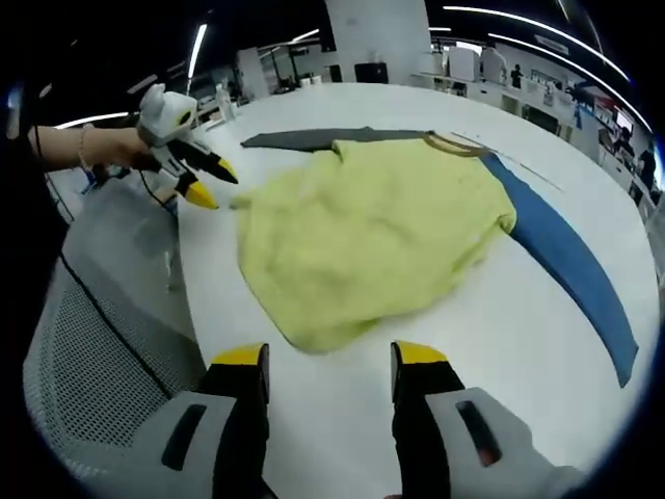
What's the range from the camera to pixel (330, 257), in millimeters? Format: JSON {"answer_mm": 210}
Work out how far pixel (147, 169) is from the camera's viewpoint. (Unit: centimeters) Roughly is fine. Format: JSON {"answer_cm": 23}
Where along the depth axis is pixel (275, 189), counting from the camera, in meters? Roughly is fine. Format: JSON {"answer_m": 0.31}
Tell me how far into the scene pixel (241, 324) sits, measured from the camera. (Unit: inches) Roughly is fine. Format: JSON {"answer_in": 7}
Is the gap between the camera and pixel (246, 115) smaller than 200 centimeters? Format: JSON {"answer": true}
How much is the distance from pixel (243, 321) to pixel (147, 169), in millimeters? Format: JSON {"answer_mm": 269}
